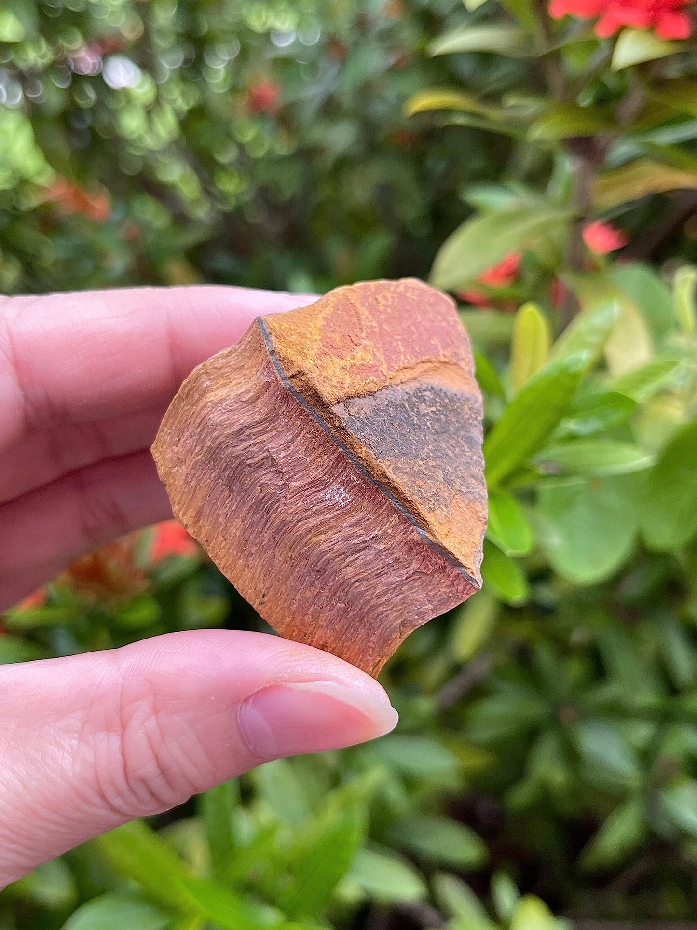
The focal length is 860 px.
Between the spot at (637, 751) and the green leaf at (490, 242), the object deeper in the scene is the spot at (637, 751).
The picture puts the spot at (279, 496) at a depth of 20 cm.
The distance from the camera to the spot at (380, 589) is 21 cm.
